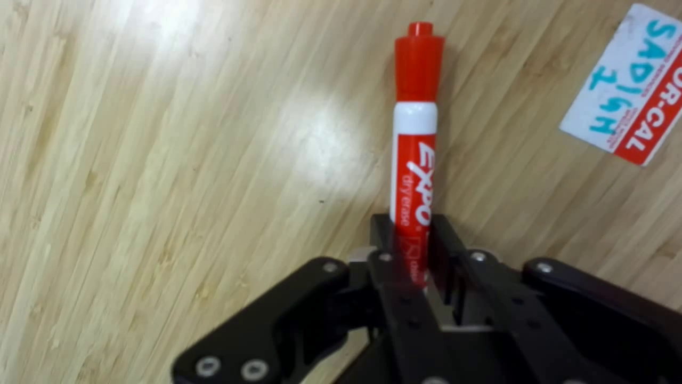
[request] Please verify whether the lens is less than 0.2 metres from the marker at <415, 119>.
(a) Yes
(b) No
[reply] a
[request] please estimate depth for the surface at <217, 65>
(a) 0.234 metres
(b) 0.164 metres
(c) 0.115 metres
[reply] b
[request] Is the gap between the camera and the surface at <554, 349> smaller than 0.04 metres?
(a) Yes
(b) No
[reply] b
[request] Is it the case that the surface at <295, 224> lies farther from the camera than the surface at <539, 84>?
(a) No
(b) Yes
[reply] b
[request] what's the real distance the marker at <415, 119> to the surface at <452, 106>
(a) 0.015 metres
(b) 0.025 metres
[reply] b
